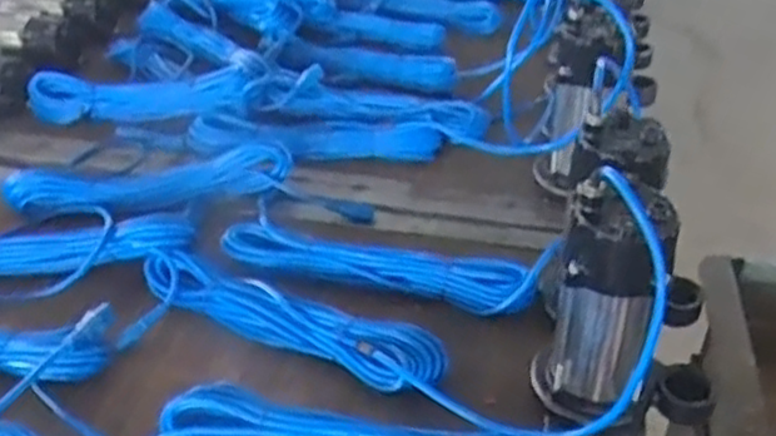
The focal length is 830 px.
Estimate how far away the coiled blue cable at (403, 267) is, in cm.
97.9
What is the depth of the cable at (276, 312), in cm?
90.0
